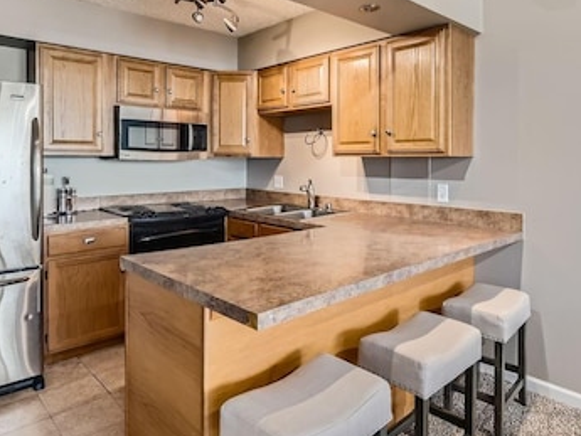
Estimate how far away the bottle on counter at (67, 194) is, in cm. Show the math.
Edges: (66, 176), (65, 216)
True span ≈ 30.9 cm
Span in the image = √((66 − 65)² + (216 − 176)²) = 40 px
Focal length ≈ 450 px
Depth = focal length × true span ÷ span in the image = 450 × 30.9 ÷ 40 = 347.6 cm
